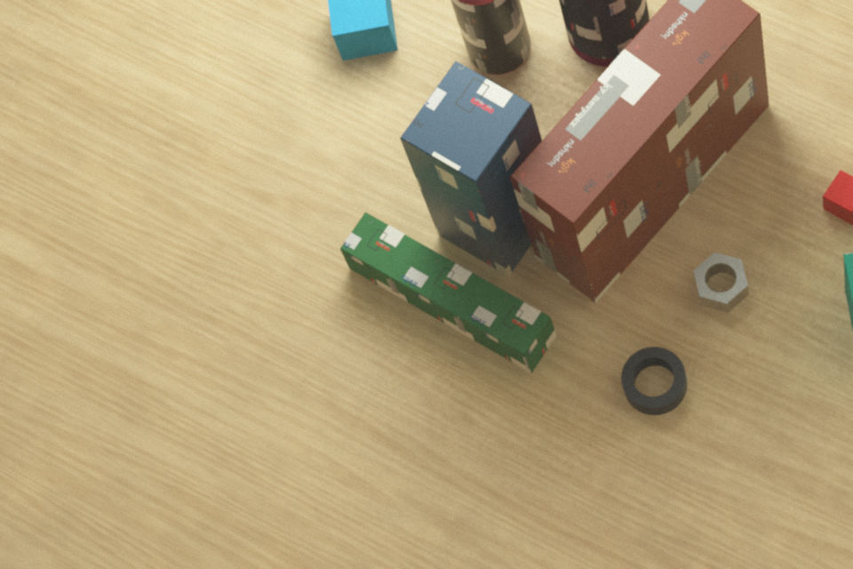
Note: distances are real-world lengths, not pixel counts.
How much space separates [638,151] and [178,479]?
45.7cm

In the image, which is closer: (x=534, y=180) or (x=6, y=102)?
(x=534, y=180)

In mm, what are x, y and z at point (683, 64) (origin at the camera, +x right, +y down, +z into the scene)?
(193, -165, 2066)

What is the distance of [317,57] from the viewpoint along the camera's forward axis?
2.30 meters

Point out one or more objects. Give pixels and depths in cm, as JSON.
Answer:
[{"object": "box", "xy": [449, 292], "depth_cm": 215.9}, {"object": "nut", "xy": [717, 267], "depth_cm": 216.6}]

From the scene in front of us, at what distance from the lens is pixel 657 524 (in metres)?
2.11

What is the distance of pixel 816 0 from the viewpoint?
2251mm

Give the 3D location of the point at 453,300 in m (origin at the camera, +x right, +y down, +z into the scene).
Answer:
(0.021, 0.012, 2.156)

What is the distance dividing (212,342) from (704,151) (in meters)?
0.42

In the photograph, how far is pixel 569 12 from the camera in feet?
7.19

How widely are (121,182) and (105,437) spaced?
22.3 cm

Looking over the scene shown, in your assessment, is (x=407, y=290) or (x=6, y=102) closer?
(x=407, y=290)

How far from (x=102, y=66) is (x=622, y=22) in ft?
1.48

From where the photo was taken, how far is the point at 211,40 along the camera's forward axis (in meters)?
2.33

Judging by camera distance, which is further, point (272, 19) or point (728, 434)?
point (272, 19)

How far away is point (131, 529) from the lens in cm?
217.6

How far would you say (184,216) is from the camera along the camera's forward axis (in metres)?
2.27

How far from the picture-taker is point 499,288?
2154 millimetres
